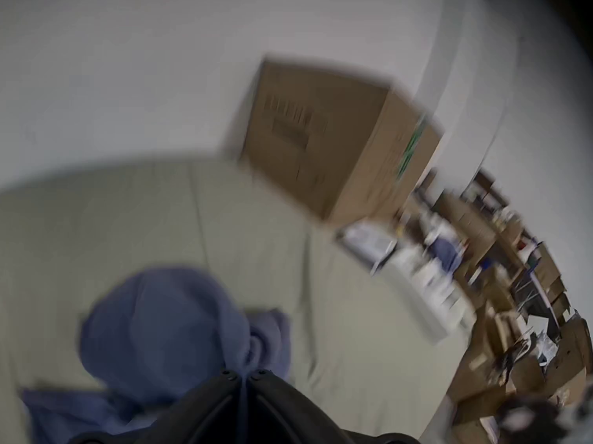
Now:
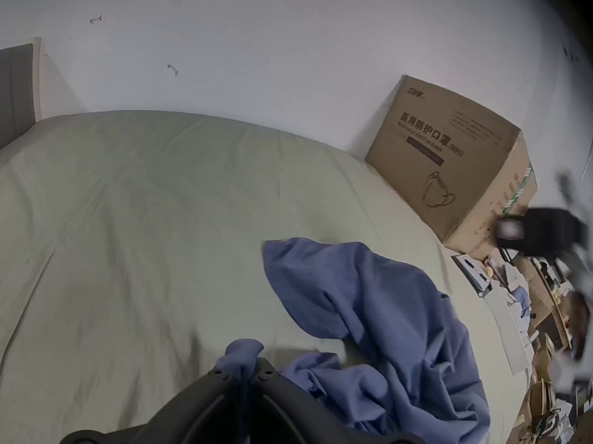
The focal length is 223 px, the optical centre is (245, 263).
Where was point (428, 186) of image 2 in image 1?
[299, 167]
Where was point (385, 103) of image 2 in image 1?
[249, 87]
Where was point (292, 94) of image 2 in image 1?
[143, 116]
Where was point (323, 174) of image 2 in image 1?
[163, 203]
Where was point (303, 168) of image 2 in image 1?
[141, 206]
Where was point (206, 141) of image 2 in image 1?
[56, 211]
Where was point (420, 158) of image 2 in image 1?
[288, 138]
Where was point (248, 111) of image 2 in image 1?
[107, 148]
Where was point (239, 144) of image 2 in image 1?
[85, 201]
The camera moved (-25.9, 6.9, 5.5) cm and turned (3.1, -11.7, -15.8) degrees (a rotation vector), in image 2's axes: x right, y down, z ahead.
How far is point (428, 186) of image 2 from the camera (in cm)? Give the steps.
In image 1: (299, 167)
Lens distortion: too large to triangulate
Depth ≈ 58.7 cm
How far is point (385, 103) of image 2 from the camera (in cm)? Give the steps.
In image 1: (249, 87)
Lens distortion: too large to triangulate
Depth ≈ 70.0 cm
